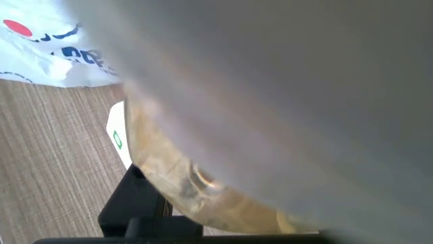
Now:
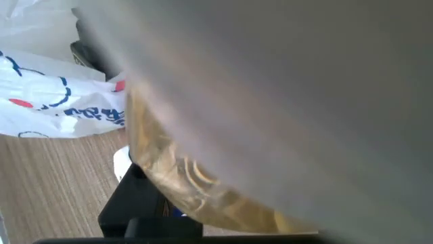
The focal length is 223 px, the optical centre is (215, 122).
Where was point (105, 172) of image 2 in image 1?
[96, 128]
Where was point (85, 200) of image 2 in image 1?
[73, 154]
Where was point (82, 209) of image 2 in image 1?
[69, 163]
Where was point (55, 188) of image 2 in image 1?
[38, 138]
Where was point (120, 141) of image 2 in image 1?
[113, 97]
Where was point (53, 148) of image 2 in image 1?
[36, 96]
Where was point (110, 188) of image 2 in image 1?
[101, 145]
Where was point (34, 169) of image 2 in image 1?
[13, 114]
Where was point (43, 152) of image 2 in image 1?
[25, 98]
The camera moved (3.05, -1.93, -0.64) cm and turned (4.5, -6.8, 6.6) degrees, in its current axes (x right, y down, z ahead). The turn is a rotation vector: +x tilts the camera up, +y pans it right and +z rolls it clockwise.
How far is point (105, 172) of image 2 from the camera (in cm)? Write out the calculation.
Match in image 1: (96, 128)
Lens distortion: small
With the camera's turn undone = (96, 128) rotated by (-4.5, 6.8, -6.6) degrees = (130, 156)
Shift in x = 130 - 105 = 25 px
Pixels from centre = 130 - 215 = -85 px
Depth = (focal length * move right - pixels from centre * move ahead) / shift = (223 * 3.05 - (-85) * (-0.64)) / 25 = (680.15 - 54.4) / 25 = 625.75 / 25 = 25.0 cm
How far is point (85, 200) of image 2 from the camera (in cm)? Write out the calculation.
Match in image 1: (73, 154)
Lens distortion: small
With the camera's turn undone = (73, 154) rotated by (-4.5, 6.8, -6.6) degrees = (111, 183)
Shift in x = 111 - 85 = 26 px
Pixels from centre = 111 - 215 = -104 px
Depth = (focal length * move right - pixels from centre * move ahead) / shift = (223 * 3.05 - (-104) * (-0.64)) / 26 = (680.15 - 66.56) / 26 = 613.59 / 26 = 23.6 cm
